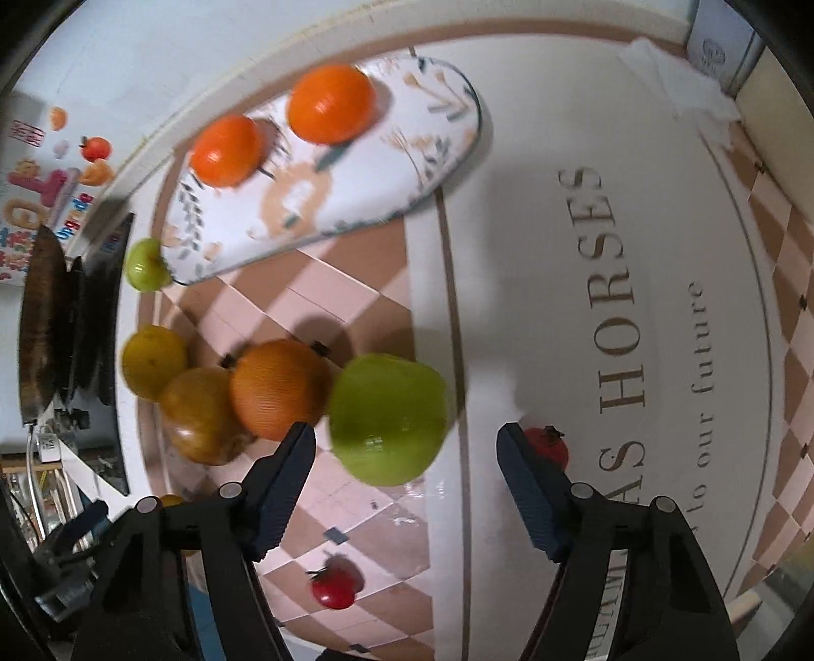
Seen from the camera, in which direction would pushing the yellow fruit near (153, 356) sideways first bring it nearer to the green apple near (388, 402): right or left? Right.
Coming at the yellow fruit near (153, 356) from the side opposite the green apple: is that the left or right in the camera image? Left.
